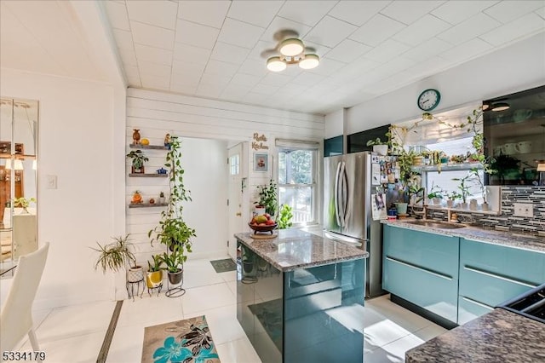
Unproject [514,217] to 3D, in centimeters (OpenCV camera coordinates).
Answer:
(236, 35, 242)

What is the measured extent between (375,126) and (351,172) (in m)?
1.01

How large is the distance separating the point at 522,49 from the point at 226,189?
14.6ft

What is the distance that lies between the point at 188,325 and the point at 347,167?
266 cm

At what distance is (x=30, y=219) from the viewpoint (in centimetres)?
276

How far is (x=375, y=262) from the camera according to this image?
3.16m

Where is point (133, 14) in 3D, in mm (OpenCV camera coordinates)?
(-1052, -1257, 1870)

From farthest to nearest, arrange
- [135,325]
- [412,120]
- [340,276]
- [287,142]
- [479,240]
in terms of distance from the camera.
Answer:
[287,142]
[412,120]
[135,325]
[479,240]
[340,276]

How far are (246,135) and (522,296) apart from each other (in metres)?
3.56

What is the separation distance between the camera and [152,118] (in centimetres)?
342

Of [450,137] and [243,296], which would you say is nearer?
[243,296]

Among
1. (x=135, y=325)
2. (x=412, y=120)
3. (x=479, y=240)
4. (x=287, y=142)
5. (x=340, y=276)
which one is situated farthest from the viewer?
(x=287, y=142)

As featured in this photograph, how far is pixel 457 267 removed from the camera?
2.33m

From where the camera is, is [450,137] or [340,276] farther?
[450,137]

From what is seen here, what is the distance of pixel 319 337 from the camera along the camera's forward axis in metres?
1.73

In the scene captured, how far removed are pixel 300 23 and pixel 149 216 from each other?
9.69ft

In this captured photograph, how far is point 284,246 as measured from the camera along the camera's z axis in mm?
2059

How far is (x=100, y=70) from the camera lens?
264 centimetres

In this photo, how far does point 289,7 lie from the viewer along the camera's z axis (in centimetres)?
180

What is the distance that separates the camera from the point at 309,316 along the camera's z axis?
171 cm

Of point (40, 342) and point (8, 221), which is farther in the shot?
point (8, 221)

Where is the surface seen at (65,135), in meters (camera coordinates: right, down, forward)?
(-2.43, -0.54, 2.91)

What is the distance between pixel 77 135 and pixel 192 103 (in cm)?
148
